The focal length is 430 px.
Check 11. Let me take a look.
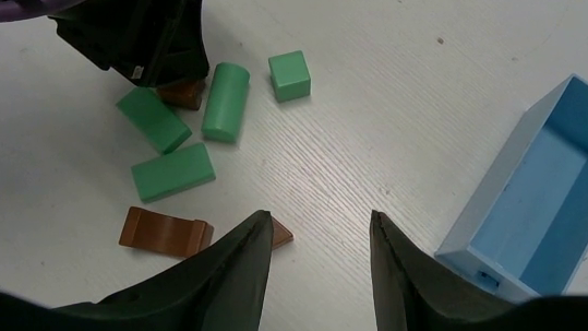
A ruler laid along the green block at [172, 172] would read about 6.1 cm.
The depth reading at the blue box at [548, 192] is 37.9 cm.
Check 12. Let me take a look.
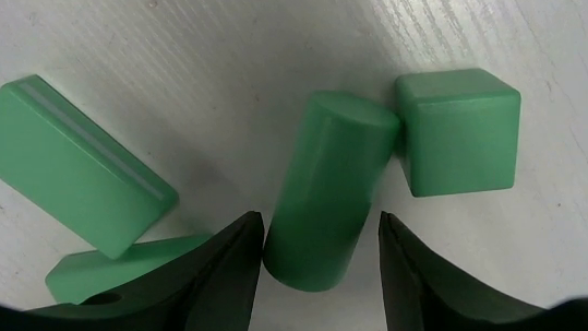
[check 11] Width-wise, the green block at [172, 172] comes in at 3.2 cm.
